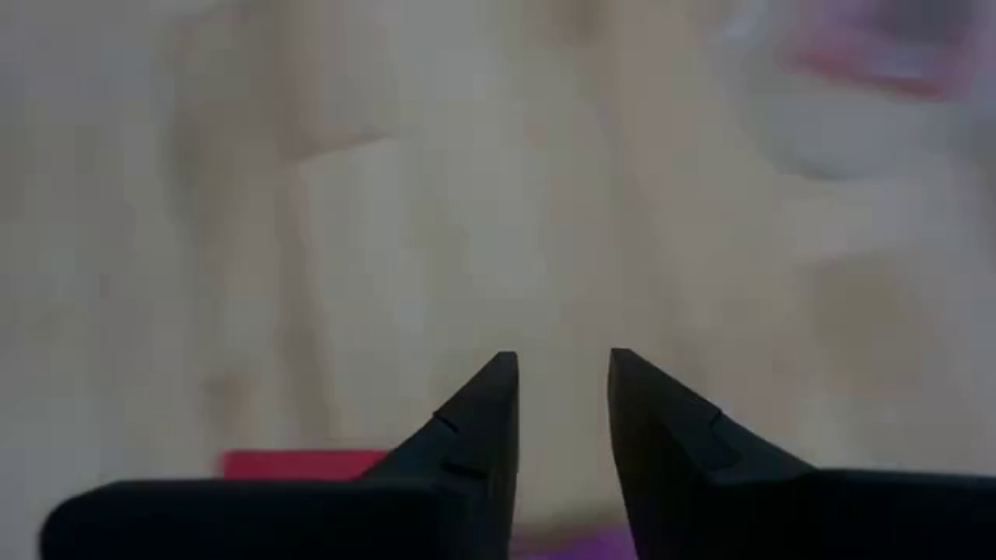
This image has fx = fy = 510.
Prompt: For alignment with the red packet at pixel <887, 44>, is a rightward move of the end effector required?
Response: Yep

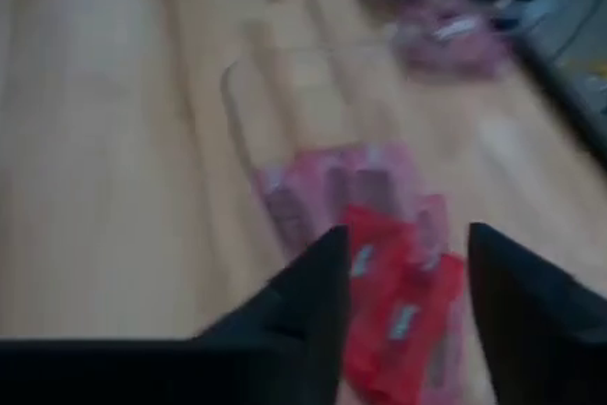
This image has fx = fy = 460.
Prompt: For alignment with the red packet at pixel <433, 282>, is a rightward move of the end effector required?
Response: Yep

